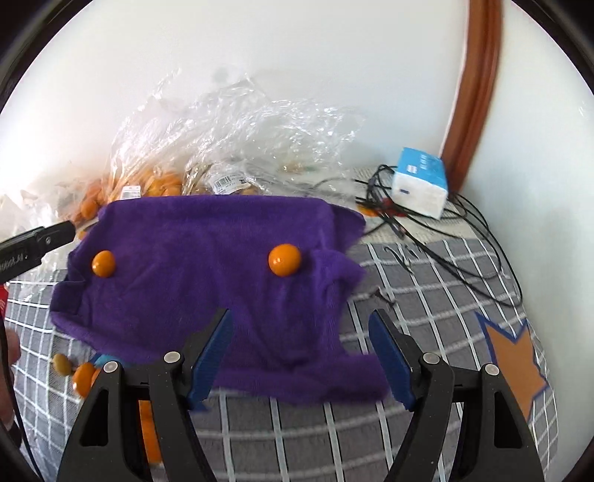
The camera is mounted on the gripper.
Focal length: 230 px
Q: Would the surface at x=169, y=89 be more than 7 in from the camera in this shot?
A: Yes
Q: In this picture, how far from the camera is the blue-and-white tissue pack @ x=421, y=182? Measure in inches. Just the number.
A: 11.4
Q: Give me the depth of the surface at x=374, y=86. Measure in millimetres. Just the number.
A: 313
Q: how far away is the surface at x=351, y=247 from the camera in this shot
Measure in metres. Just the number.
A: 0.262
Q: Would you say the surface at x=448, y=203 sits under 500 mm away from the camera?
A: Yes
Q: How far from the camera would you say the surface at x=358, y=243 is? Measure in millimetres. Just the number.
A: 268
